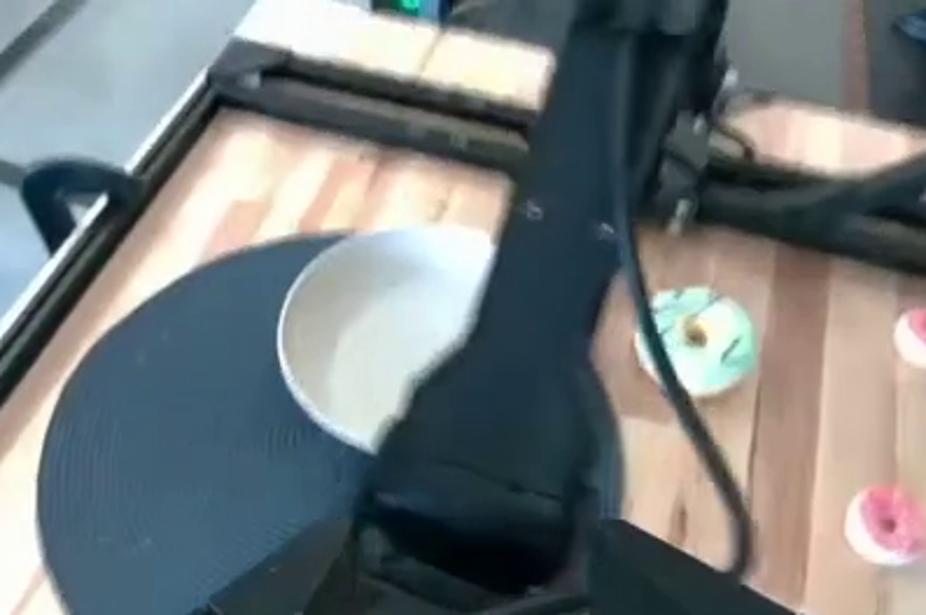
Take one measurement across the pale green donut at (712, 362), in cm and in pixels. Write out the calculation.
True size ≈ 7.9 cm
Edges: (689, 290), (731, 386)
Size in pixels = √((731 − 689)² + (386 − 290)²) = 105 px
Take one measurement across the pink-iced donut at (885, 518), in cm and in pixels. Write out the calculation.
True size ≈ 5.0 cm
Edges: (886, 488), (886, 564)
Size in pixels = 564 − 488 = 76 px
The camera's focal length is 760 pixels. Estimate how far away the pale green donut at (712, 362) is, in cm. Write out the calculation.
Depth = focal length × true size ÷ size in pixels = 760 × 7.9 ÷ 105 = 57.2 cm
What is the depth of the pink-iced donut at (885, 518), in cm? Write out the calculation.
Depth = focal length × true size ÷ size in pixels = 760 × 5.0 ÷ 76 = 50.0 cm
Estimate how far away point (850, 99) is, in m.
2.149
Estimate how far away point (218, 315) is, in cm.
56.5
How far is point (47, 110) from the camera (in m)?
1.980
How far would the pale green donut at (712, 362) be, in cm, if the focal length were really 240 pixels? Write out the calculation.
Depth = focal length × true size ÷ size in pixels = 240 × 7.9 ÷ 105 = 18.1 cm
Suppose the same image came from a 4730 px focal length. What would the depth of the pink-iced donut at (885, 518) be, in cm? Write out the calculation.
Depth = focal length × true size ÷ size in pixels = 4730 × 5.0 ÷ 76 = 311.2 cm
